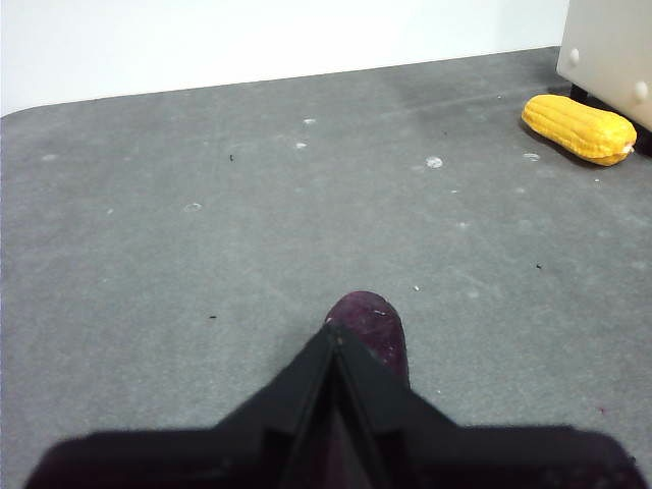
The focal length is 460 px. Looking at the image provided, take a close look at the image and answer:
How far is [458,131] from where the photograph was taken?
0.50m

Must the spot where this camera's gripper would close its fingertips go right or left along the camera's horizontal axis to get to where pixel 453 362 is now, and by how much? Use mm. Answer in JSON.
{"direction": "right", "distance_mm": 65}

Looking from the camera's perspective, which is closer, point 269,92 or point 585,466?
point 585,466

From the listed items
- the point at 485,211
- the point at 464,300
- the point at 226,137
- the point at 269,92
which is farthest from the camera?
the point at 269,92

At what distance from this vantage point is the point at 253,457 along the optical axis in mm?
53

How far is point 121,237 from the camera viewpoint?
0.38m

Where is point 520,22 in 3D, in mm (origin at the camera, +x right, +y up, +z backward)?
(291, 348, -728)

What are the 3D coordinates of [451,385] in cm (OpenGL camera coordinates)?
(6.2, -7.3, -24.2)

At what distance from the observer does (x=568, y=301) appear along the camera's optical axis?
28.7 centimetres

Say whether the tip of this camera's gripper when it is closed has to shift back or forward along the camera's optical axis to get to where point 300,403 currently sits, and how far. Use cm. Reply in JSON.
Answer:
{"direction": "back", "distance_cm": 3.7}

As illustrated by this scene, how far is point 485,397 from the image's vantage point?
9.27 inches

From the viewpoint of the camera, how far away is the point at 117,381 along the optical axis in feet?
0.85

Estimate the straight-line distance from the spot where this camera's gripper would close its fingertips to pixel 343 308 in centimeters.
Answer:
11.4

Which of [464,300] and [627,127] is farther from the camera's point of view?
[627,127]

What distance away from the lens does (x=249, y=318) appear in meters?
0.29

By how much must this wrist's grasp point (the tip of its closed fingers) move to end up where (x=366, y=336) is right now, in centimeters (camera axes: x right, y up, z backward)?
(1.4, -1.3, -9.2)

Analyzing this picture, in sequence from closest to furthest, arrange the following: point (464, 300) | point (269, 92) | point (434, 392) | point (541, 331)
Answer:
point (434, 392) → point (541, 331) → point (464, 300) → point (269, 92)

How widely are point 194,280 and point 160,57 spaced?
0.47 meters

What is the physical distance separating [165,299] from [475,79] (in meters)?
0.52

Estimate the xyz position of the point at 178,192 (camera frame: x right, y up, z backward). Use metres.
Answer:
(-0.145, 0.050, -0.435)

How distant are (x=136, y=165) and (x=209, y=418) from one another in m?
0.34

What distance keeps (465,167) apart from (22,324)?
0.37 metres

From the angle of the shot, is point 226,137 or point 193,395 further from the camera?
point 226,137

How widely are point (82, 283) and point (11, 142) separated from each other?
35.3cm

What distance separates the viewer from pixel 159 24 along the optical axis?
2.106 feet

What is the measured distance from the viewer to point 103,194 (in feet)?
1.45

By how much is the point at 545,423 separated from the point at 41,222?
0.41 m
